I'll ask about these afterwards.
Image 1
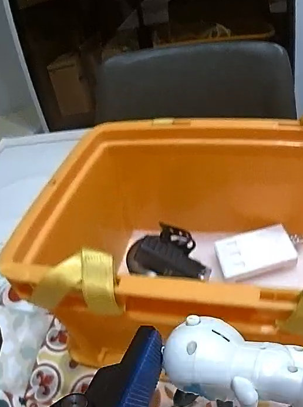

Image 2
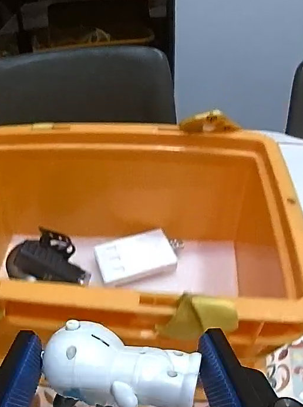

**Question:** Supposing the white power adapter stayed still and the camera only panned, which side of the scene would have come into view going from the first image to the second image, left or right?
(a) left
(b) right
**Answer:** b

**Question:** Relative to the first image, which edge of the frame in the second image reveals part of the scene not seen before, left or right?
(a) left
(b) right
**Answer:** b

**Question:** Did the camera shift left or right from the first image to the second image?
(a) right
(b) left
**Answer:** a

